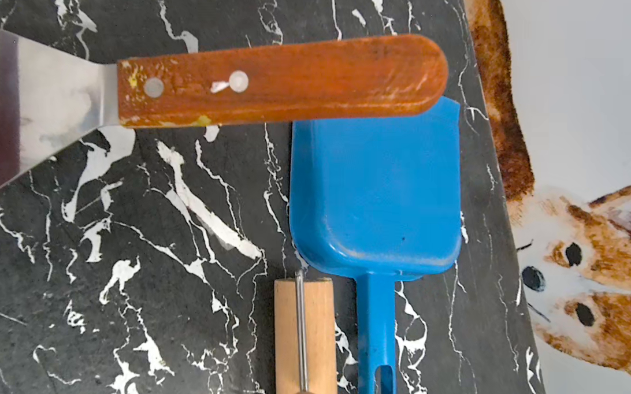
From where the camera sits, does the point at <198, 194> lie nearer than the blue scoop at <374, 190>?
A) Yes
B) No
A)
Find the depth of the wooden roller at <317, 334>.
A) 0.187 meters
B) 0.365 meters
A)
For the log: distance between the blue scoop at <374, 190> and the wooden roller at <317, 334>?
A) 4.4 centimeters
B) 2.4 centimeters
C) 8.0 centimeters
C)
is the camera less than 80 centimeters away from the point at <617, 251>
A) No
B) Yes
B)
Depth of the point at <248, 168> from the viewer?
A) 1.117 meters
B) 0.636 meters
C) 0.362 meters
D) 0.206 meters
D)
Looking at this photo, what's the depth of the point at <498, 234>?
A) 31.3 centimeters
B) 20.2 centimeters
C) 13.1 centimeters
A)
